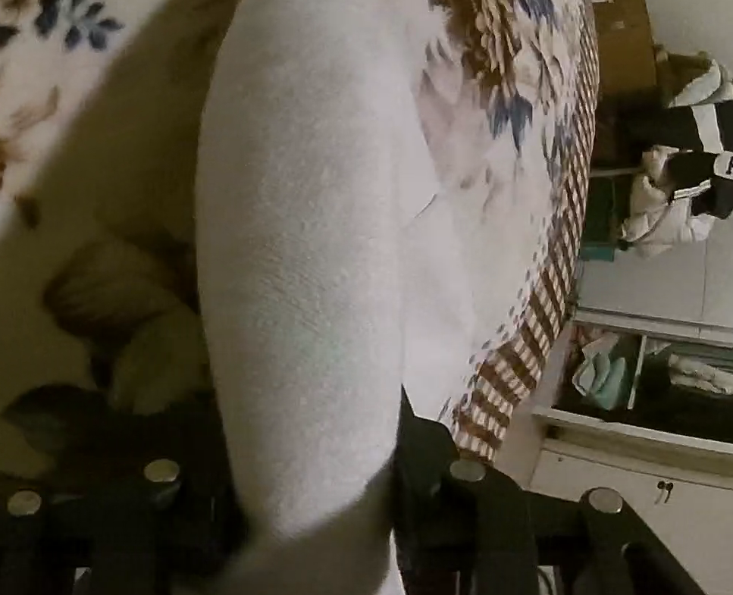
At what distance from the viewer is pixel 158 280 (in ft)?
0.606

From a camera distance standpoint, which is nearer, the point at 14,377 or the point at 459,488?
the point at 459,488

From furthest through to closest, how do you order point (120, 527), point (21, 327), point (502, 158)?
point (502, 158) → point (21, 327) → point (120, 527)

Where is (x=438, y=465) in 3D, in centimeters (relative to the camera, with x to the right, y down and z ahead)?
(1.5, 3.4, 9.1)

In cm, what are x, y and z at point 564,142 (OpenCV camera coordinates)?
(23.3, -17.3, 48.7)

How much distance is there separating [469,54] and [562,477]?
291.7 cm

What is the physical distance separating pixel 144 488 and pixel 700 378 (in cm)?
259.6

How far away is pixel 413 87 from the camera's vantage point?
25.9 cm

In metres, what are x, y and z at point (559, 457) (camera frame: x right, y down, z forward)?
(1.234, 1.016, 2.669)

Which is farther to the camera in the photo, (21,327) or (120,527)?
(21,327)

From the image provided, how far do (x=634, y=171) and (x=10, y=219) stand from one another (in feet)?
6.109

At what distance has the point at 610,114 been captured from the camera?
173.1 centimetres

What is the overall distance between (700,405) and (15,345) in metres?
2.602

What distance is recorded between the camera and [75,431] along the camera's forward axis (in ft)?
0.537

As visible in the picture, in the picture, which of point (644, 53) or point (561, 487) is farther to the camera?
point (561, 487)

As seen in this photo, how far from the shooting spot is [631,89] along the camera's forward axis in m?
1.595

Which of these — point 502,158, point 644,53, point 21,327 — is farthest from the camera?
point 644,53

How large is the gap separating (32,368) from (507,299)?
1.227 feet

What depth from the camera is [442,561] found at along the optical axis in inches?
2.88

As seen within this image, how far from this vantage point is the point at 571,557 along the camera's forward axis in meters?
0.071

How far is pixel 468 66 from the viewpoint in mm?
299

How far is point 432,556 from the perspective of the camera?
0.073 m

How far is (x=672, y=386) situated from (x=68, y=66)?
102.66 inches
